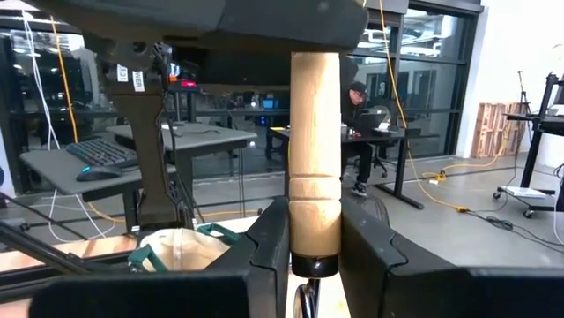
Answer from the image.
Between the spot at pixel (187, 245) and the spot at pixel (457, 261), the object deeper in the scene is the spot at pixel (457, 261).
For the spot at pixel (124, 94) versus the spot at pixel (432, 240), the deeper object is the spot at pixel (432, 240).
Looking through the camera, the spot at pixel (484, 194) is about 343 cm away.
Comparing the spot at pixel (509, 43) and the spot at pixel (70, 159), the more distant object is the spot at pixel (509, 43).
